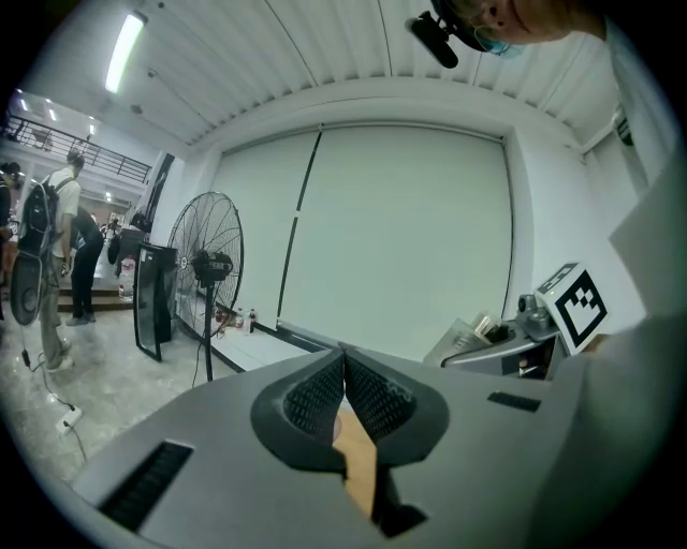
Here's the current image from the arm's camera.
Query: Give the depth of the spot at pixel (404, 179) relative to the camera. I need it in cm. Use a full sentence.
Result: The range from the camera to the spot at pixel (404, 179) is 109.5 cm.
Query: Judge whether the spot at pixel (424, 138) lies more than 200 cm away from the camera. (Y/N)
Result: N
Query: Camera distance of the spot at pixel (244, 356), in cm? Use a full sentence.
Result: The z-distance from the camera to the spot at pixel (244, 356) is 120.9 cm.
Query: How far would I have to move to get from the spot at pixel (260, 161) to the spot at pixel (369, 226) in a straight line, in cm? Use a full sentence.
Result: The Euclidean distance from the spot at pixel (260, 161) to the spot at pixel (369, 226) measures 153.4 cm.
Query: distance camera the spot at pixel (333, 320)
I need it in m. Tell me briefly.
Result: The depth of the spot at pixel (333, 320) is 1.196 m.
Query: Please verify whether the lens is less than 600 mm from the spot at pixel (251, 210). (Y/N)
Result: N
